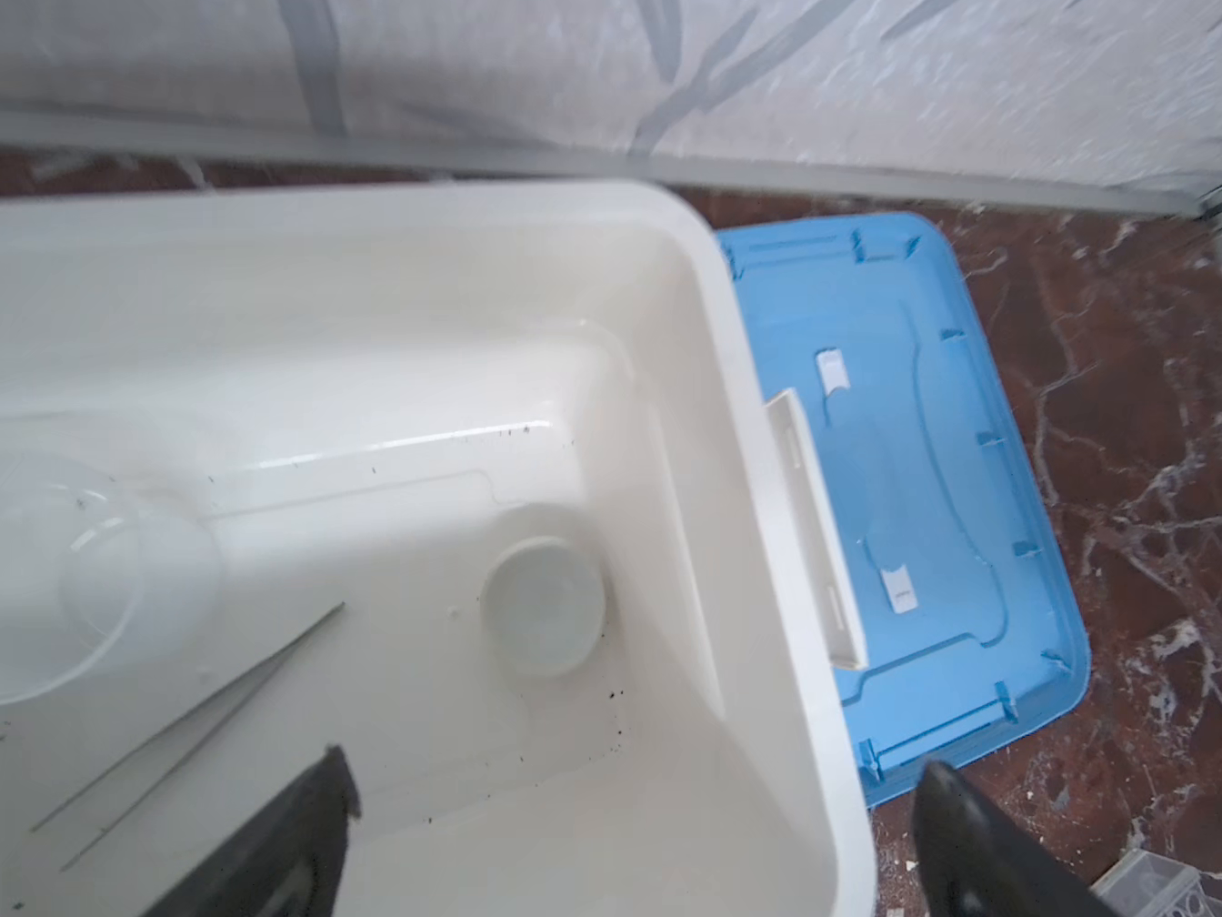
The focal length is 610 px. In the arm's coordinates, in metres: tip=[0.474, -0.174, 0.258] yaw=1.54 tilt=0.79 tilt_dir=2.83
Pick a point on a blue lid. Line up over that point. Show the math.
Blue lid: pixel (860, 317)
Spot straight below the gripper: (497, 690)
Gap right in the image ≈ 0.237 m
Gap up in the image ≈ 0.223 m
Image right, in the arm's axes = (cos(yaw), sin(yaw)) = (cos(1.54), sin(1.54)) = (0.031, 1.000)
Image up, in the arm's axes = (-sin(yaw), cos(yaw)) = (-1.000, 0.031)
Move = gap right × image right + gap up × image up = 0.237 × (0.031, 1.000) + 0.223 × (-1.000, 0.031) = (-0.216, 0.244) m
Goal = tip + move = (0.474, -0.174) + (-0.216, 0.244) = (0.258, 0.070) m
Length of the move = √((-0.216)² + 0.244²) = 0.326 m
Already lined up (within 0.02 m)? 0.326 ≥ 0.02, so no
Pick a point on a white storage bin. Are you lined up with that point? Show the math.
White storage bin: pixel (393, 377)
Spot straight below the gripper: (497, 690)
Gap right in the image ≈ -0.056 m
Gap up in the image ≈ 0.122 m
Image right, in the arm's axes = (cos(yaw), sin(yaw)) = (cos(1.54), sin(1.54)) = (0.031, 1.000)
Image up, in the arm's axes = (-sin(yaw), cos(yaw)) = (-1.000, 0.031)
Move = gap right × image right + gap up × image up = -0.056 × (0.031, 1.000) + 0.122 × (-1.000, 0.031) = (-0.124, -0.052) m
Goal = tip + move = (0.474, -0.174) + (-0.124, -0.052) = (0.350, -0.226) m
Length of the move = √((-0.124)² + (-0.052)²) = 0.134 m
Lined up (within 0.02 m)? 0.134 ≥ 0.02, so no
